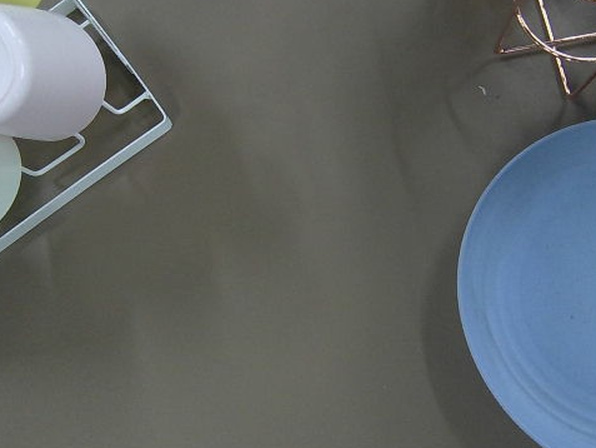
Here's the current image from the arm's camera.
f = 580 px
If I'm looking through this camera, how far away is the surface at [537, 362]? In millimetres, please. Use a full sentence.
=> The surface at [537, 362] lies at roughly 371 mm from the camera.
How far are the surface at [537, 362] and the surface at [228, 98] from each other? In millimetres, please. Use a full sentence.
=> The distance of the surface at [537, 362] from the surface at [228, 98] is about 280 mm.
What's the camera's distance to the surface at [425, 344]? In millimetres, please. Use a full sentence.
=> In this image, the depth of the surface at [425, 344] is roughly 381 mm.
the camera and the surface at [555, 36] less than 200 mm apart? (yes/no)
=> no
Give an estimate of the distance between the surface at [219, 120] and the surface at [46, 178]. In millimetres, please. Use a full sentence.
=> The distance from the surface at [219, 120] to the surface at [46, 178] is 132 mm.
